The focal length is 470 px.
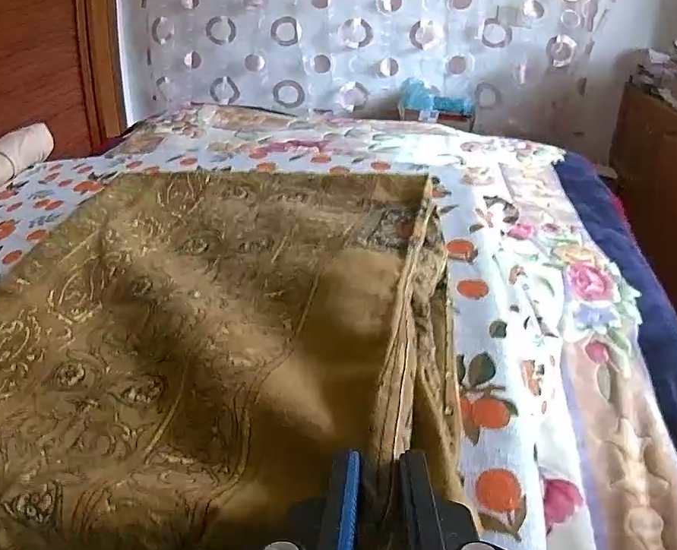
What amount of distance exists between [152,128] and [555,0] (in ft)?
5.34

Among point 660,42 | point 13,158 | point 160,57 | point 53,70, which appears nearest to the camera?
point 13,158

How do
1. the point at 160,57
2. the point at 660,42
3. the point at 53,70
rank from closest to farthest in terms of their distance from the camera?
the point at 53,70 < the point at 660,42 < the point at 160,57

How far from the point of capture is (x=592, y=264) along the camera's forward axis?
0.79 metres

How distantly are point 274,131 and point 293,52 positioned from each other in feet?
2.61

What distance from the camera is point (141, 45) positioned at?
6.575ft

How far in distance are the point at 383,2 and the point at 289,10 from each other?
0.41m

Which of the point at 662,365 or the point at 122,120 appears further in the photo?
the point at 122,120

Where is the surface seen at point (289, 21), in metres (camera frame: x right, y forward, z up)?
(-0.238, 1.876, 1.130)

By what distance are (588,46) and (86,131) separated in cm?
194.1

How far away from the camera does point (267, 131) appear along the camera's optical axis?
139.3 cm

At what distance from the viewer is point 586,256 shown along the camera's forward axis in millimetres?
816

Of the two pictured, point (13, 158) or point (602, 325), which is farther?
point (602, 325)

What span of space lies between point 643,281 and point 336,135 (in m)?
0.93

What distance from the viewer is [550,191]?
108.0 cm

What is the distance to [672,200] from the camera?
1363 mm

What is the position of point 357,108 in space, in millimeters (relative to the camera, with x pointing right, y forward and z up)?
(73, 2056, 759)

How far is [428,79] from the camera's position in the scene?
1.93 metres

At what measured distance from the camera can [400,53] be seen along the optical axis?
6.218 ft

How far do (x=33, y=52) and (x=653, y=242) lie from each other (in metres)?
2.07

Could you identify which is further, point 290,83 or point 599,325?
point 290,83

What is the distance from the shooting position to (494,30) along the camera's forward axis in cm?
174.6

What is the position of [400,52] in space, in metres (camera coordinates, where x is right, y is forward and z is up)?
(0.247, 1.892, 0.978)
